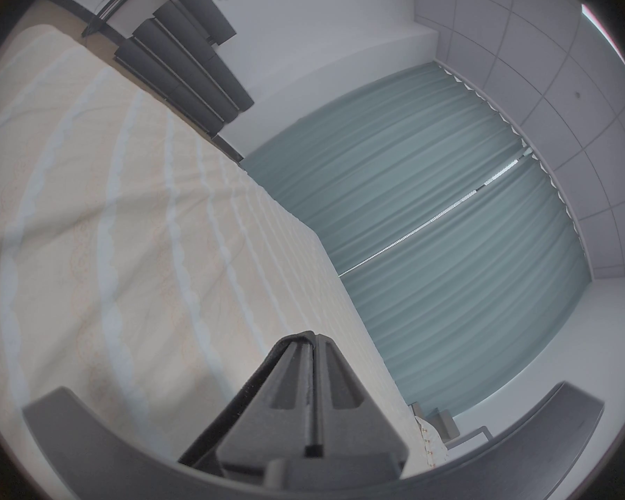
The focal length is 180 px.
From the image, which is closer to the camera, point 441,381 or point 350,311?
point 350,311

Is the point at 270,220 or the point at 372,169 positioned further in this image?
the point at 372,169

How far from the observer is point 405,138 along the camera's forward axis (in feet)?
4.58

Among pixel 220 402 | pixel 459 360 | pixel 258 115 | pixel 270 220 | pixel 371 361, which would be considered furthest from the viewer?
pixel 258 115

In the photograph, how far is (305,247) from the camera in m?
0.73

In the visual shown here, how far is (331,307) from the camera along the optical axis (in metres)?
0.59

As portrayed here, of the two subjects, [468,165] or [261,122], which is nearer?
[468,165]

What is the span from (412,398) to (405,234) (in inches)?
54.04

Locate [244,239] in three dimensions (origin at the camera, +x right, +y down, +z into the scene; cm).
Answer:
(-12.0, -1.9, 30.7)

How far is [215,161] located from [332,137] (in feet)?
5.29

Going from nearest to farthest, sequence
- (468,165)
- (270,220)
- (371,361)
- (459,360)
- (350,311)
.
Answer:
1. (270,220)
2. (371,361)
3. (350,311)
4. (459,360)
5. (468,165)

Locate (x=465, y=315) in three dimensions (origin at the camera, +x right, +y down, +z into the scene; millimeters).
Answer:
(1194, 518, 1105)

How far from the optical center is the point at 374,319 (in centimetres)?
131.5

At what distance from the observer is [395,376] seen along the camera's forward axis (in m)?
1.20

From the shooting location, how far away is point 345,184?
150.7cm

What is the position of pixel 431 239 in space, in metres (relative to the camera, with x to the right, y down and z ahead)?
(0.926, -0.079, 1.257)

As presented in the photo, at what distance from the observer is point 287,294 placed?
349 mm

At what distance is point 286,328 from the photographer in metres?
0.28

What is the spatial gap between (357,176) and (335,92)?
3.566ft

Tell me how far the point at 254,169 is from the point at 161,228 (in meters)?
1.94

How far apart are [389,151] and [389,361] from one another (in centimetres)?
177.4

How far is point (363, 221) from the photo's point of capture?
142.7 cm

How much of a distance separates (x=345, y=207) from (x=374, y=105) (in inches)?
48.57
